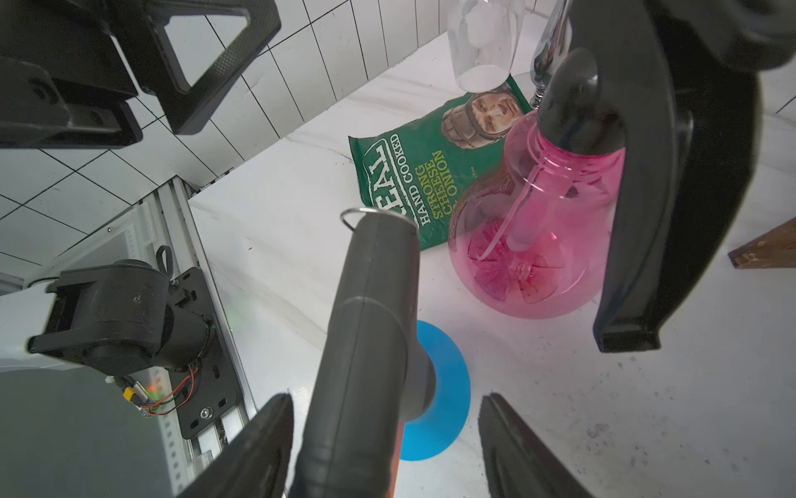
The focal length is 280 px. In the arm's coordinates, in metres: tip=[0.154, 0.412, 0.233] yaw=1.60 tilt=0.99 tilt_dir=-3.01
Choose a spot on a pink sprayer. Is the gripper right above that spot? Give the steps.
Pink sprayer: pixel (532, 218)
Going straight down, the gripper lands at: (388, 408)
Gap right in the picture ≈ 0.097 m
Gap up in the picture ≈ 0.119 m
Picture right, in the arm's axes = (cos(yaw), sin(yaw)) = (cos(1.60), sin(1.60)) = (-0.029, 1.000)
Picture up, in the arm's axes = (-sin(yaw), cos(yaw)) = (-1.000, -0.029)
Move = gap right × picture right + gap up × picture up = 0.097 × (-0.029, 1.000) + 0.119 × (-1.000, -0.029) = (-0.122, 0.094) m
Target = tip + move = (0.154, 0.412) + (-0.122, 0.094) = (0.032, 0.506) m
Distance to move = √((-0.122)² + 0.094²) = 0.154 m
Lined up (within 0.02 m)? 0.154 ≥ 0.02, so no
